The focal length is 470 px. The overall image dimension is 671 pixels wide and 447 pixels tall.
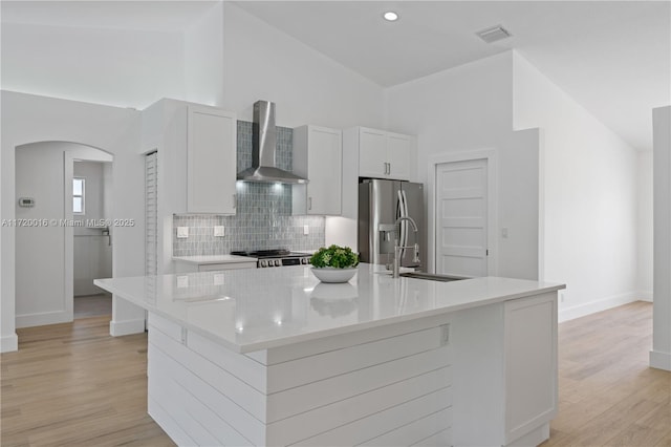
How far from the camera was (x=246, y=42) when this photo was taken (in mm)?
5324

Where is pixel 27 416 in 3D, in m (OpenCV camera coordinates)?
(-1.97, 1.23, 3.00)

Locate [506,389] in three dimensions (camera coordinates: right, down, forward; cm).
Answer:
(85, 83, 233)

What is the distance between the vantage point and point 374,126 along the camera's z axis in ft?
21.8

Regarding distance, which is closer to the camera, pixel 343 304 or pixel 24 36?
pixel 343 304

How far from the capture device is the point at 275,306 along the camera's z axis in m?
1.95

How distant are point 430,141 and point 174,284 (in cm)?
436

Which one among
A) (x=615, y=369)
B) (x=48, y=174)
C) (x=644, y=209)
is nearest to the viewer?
(x=615, y=369)

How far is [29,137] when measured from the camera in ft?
15.3

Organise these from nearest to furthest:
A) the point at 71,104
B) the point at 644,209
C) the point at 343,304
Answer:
the point at 343,304 < the point at 71,104 < the point at 644,209

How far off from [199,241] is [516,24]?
3.90 m

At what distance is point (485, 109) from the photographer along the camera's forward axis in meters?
5.46

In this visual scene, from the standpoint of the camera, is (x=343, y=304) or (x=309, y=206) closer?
(x=343, y=304)

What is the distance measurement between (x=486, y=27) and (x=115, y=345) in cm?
493

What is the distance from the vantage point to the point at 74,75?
511cm

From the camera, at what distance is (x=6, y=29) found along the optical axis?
4809 millimetres

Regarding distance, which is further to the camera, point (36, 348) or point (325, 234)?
point (325, 234)

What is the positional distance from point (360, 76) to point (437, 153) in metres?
1.55

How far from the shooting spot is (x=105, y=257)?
771 cm

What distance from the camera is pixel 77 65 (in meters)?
5.12

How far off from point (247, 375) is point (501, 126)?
14.5ft

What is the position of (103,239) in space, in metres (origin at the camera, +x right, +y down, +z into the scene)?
(-3.82, 0.27, 7.72)

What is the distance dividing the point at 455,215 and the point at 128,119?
13.1 ft
